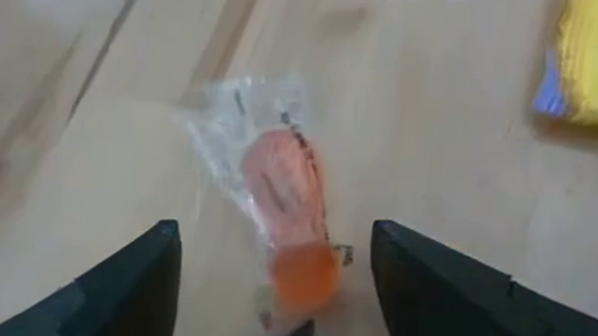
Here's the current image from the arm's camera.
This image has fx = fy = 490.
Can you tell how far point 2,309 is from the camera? 12.3 centimetres.
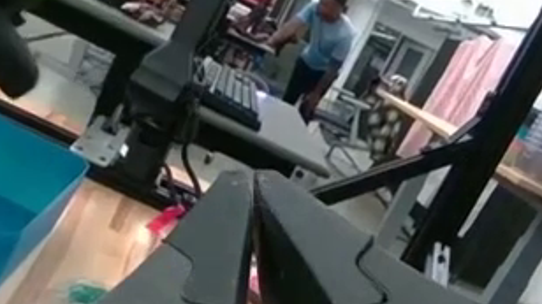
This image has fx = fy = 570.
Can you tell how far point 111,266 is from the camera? 51.3 centimetres.
